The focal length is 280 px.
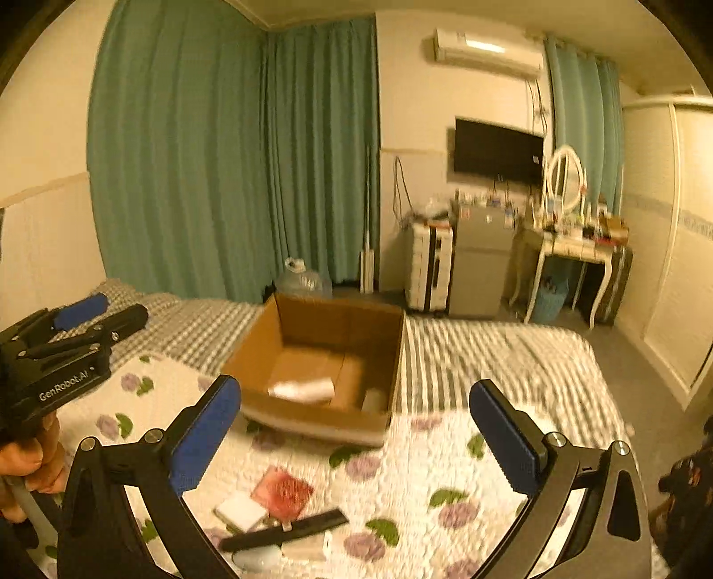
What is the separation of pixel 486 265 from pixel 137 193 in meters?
2.031

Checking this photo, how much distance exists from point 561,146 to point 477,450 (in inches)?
90.51

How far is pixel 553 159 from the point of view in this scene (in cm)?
149.2

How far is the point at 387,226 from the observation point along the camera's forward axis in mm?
2109

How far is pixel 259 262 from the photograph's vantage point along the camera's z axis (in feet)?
6.724

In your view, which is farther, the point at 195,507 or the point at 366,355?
the point at 366,355

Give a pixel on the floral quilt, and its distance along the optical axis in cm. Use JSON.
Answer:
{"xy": [428, 459], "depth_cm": 31.5}

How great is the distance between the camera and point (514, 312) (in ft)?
6.220

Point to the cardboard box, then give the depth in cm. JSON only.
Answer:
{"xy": [321, 370], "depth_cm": 45.7}

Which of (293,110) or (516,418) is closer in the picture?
(516,418)

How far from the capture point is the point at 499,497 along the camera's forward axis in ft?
0.772

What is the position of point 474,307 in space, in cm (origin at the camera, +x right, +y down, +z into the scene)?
(83.7, 5.6, 182.7)

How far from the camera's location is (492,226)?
1.582m

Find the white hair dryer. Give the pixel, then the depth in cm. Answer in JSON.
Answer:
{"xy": [303, 389], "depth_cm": 38.4}

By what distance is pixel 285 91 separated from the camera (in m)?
1.721

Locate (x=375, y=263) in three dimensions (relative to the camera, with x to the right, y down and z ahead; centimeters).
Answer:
(16.3, -29.4, 227.2)

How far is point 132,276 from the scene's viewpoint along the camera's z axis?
0.917 m

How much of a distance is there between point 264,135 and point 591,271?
2.904m

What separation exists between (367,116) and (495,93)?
1040 millimetres
